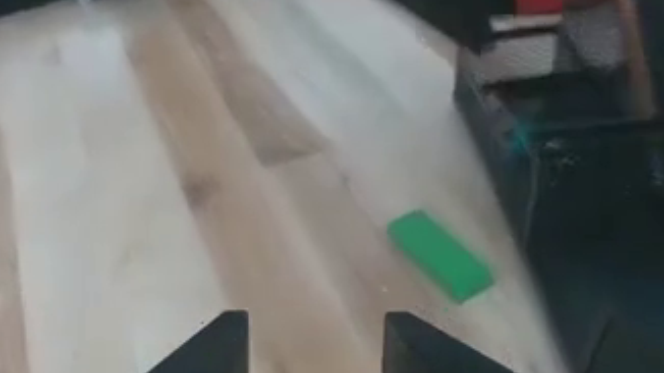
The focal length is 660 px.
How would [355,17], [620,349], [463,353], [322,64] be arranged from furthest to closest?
1. [355,17]
2. [322,64]
3. [620,349]
4. [463,353]

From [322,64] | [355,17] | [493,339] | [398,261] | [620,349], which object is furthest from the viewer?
[355,17]

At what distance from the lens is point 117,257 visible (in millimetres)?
305

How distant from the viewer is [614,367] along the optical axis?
8.46 inches

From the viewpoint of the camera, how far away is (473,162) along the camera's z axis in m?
0.338

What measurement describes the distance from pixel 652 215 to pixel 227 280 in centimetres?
18.5

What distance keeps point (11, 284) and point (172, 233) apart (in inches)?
3.12

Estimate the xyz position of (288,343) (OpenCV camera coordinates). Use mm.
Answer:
(-18, 63, 262)

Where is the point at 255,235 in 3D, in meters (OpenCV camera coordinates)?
(-0.037, 0.023, 0.310)

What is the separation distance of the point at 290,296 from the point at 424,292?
0.183 ft

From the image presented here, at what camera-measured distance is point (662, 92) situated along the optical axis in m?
0.289

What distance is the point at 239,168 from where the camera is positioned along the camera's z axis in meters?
0.348

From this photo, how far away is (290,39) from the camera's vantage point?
44.6 cm

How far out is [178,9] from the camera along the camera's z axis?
1.628 ft

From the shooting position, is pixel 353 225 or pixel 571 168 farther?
pixel 353 225

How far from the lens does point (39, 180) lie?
35.3 centimetres

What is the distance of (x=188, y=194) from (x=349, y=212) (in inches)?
3.29

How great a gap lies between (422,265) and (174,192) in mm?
134

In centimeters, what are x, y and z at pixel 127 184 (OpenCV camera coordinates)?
(-11.0, -0.1, 34.6)

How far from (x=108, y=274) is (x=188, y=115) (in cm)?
12.5

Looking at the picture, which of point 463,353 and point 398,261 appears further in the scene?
point 398,261

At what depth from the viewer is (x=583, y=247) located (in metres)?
0.287

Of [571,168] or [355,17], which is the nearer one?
[571,168]
